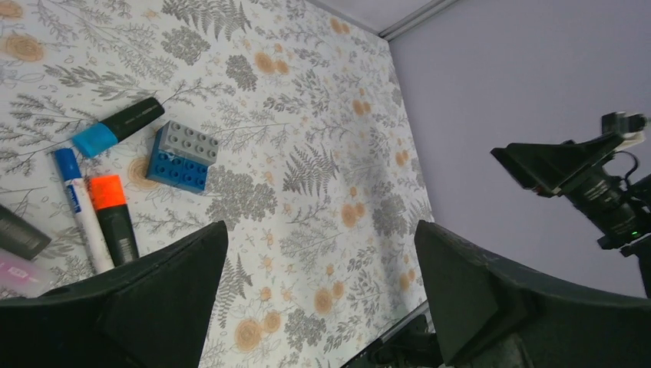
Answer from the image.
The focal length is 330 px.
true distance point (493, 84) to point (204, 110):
701 millimetres
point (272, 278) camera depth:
474 millimetres
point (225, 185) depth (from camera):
452 millimetres
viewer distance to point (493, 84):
815 millimetres
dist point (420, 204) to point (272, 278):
524 millimetres
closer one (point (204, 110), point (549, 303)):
point (549, 303)
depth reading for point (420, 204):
874 millimetres
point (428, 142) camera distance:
931 millimetres
